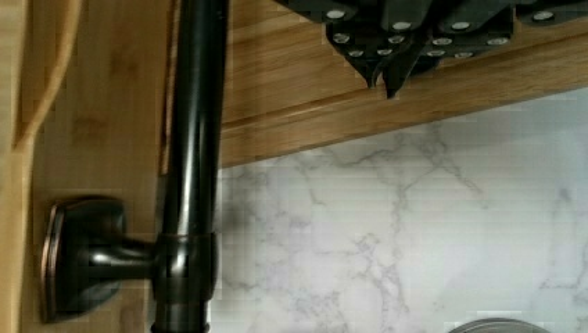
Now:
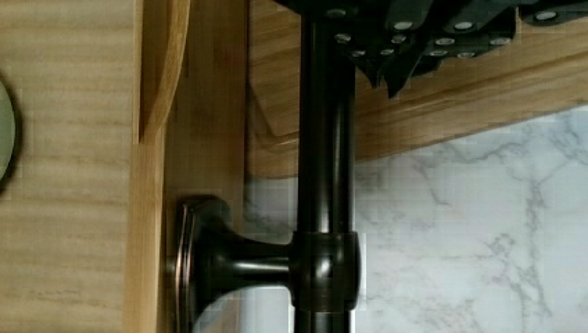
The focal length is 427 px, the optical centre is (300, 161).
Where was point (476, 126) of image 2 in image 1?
[347, 133]
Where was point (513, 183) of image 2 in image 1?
[382, 187]
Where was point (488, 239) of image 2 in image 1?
[356, 237]
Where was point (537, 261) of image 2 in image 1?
[398, 260]
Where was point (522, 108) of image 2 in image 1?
[388, 118]
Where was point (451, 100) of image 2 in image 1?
[325, 108]
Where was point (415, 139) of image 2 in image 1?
[293, 143]
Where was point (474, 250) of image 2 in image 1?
[344, 247]
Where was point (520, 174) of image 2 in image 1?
[389, 179]
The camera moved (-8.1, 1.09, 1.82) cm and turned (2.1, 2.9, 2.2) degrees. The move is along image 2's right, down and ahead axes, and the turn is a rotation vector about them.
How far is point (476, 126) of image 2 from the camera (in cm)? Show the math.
Same point in image 1: (347, 133)
Lens distortion: small
Without the rotation = (347, 133) rotated by (-2.1, -2.9, -2.2) degrees = (324, 147)
Parallax in x = 324 - 476 = -152 px
Pixels from centre = 324 - 300 = 24 px
Depth = (focal length * move right - pixels from centre * move ahead) / parallax = (427 * (-8.1) - 24 * 1.82) / (-152) = (-3458.7 - 43.68) / (-152) = -3502.38 / (-152) = 23.0 cm
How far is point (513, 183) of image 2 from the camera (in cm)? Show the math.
Same point in image 1: (382, 187)
Lens distortion: small
Without the rotation = (382, 187) rotated by (-2.1, -2.9, -2.2) degrees = (361, 200)
Parallax in x = 361 - 513 = -152 px
Pixels from centre = 361 - 300 = 61 px
Depth = (focal length * move right - pixels from centre * move ahead) / parallax = (427 * (-8.1) - 61 * 1.82) / (-152) = (-3458.7 - 111.02) / (-152) = -3569.72 / (-152) = 23.5 cm
